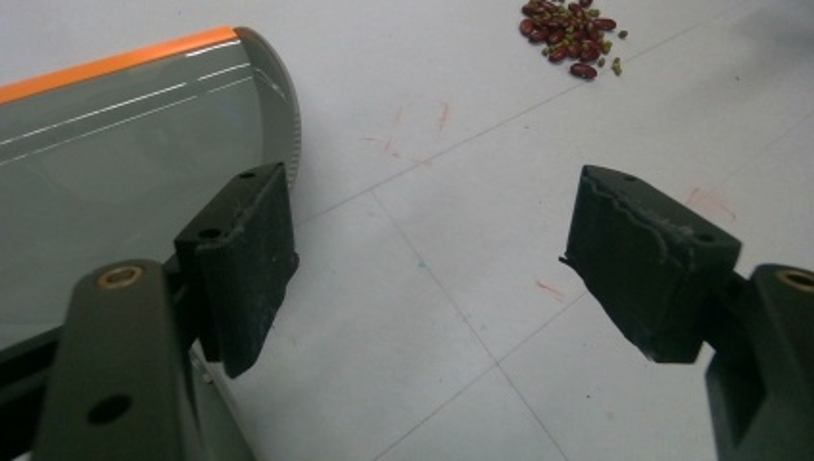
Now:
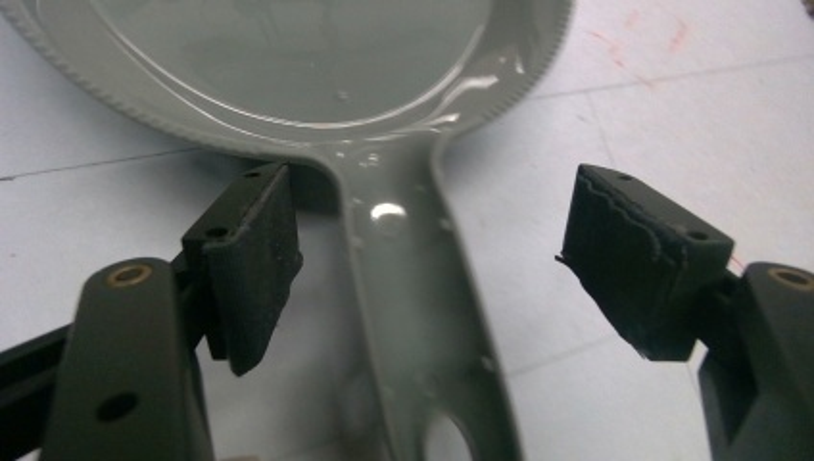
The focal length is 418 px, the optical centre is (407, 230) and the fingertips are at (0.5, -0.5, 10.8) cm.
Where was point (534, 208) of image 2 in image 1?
[342, 310]
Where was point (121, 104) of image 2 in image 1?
out of view
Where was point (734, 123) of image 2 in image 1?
[512, 169]
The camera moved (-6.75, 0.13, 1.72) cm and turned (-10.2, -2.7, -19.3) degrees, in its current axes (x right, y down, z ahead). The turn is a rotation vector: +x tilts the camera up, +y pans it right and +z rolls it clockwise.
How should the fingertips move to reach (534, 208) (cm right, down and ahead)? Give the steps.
In image 1: (342, 310)
Lens distortion: small
Without the rotation = (342, 310) rotated by (10.2, 2.7, 19.3) degrees = (352, 214)
Shift in x = 352 - 534 = -182 px
Pixels from centre = 352 - 407 = -55 px
Depth = (focal length * move right - pixels from centre * move ahead) / shift = (418 * (-6.75) - (-55) * 1.72) / (-182) = (-2821.5 - (-94.6)) / (-182) = -2726.9 / (-182) = 15.0 cm
Right of the camera = (x - centre x) * depth / focal length = (534 - 407) * 15.0 / 418 = 4.6 cm
Down from the camera = (y - centre y) * depth / focal length = (208 - 230) * 15.0 / 418 = -0.8 cm
Offset = (right, down, depth) - fingertips = (4.6, -0.8, 15.0) - (0.5, -0.5, 10.8) = (4.1, -0.3, 4.2) cm
Between the fingers? no
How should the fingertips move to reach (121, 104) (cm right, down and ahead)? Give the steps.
In image 1: out of view, so can't triangulate
Estimated depth ≈ 11.5 cm
Right of the camera = (x - centre x) * depth / focal length = (121 - 407) * 11.5 / 418 = -7.9 cm
Down from the camera = (y - centre y) * depth / focal length = (104 - 230) * 11.5 / 418 = -3.5 cm
Offset = (right, down, depth) - fingertips = (-7.9, -3.5, 11.5) - (0.5, -0.5, 10.8) = (-8.4, -3.0, 0.7) cm
Between the fingers? no
